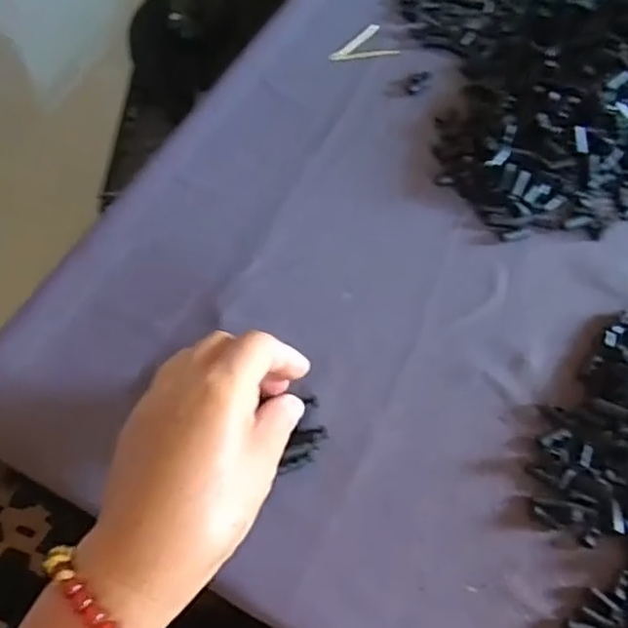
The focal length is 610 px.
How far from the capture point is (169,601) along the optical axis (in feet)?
0.812

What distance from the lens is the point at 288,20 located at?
55.7cm

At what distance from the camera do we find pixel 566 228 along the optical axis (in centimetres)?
43.5

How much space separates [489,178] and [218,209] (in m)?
0.195

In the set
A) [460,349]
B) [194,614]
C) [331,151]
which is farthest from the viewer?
[331,151]

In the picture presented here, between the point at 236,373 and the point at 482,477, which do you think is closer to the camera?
the point at 236,373

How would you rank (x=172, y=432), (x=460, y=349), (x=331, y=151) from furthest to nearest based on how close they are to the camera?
(x=331, y=151), (x=460, y=349), (x=172, y=432)

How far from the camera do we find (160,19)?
2.615ft

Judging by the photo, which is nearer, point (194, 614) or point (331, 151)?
point (194, 614)

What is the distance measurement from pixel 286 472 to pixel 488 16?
0.440 metres

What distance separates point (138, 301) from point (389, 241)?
180mm

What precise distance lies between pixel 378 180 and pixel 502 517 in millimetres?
253

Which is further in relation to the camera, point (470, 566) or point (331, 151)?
point (331, 151)

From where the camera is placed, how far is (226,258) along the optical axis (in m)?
0.425

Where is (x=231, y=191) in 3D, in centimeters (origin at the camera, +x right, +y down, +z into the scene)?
(-6.0, -8.9, 44.5)

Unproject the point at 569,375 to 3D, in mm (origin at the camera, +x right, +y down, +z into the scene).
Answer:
(158, 38, 379)

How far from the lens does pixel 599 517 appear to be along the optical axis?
0.333m

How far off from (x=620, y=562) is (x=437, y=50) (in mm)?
419

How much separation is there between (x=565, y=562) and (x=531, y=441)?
66 millimetres

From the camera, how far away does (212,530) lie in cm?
25.4

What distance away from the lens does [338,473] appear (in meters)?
0.353

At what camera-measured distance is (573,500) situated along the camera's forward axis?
339 mm

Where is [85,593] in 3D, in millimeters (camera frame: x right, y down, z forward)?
(-90, 110, 241)
